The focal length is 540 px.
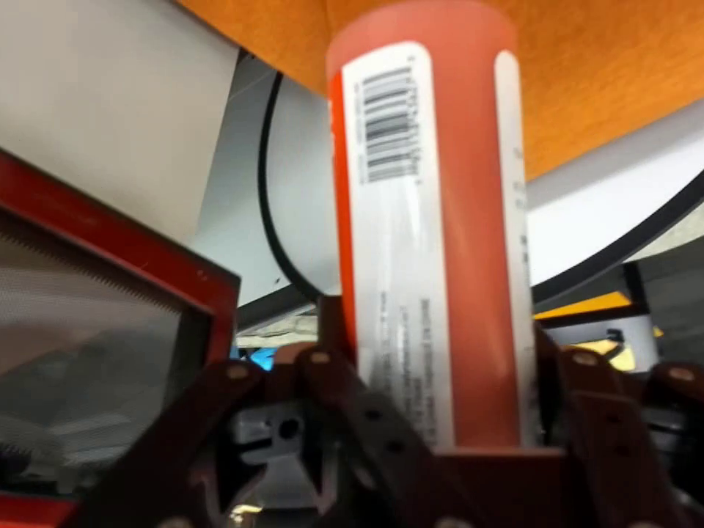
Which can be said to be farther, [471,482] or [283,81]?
[283,81]

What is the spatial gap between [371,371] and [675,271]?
2092 mm

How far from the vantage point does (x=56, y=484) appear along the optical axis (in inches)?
14.58

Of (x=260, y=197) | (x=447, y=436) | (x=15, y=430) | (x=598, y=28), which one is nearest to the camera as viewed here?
(x=447, y=436)

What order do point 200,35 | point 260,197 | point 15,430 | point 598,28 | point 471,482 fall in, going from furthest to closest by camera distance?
1. point 260,197
2. point 200,35
3. point 598,28
4. point 15,430
5. point 471,482

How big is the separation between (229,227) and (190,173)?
19.67 inches

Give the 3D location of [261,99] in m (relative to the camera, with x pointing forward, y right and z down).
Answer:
(1.335, -0.227, -0.412)

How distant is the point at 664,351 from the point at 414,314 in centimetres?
240.4

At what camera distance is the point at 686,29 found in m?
0.561

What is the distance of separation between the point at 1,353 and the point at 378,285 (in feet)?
1.181

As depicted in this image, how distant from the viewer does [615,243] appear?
2.315ft

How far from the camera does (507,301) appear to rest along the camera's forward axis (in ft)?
0.424

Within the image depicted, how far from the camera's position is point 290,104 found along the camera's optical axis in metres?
1.346

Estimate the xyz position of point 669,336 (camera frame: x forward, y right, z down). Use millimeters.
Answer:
(2111, 1204, 277)

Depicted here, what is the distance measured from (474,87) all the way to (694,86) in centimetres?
59.7

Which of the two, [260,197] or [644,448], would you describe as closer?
[644,448]

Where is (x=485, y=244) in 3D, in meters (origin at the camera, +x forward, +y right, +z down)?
(0.128, 0.031, -0.005)

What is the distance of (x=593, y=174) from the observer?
72.2 centimetres

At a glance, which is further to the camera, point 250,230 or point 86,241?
point 250,230

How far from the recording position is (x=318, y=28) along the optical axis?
3.085 ft

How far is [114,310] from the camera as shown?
17.63 inches

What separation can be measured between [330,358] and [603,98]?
2.030 ft

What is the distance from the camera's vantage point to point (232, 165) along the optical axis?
1.399m
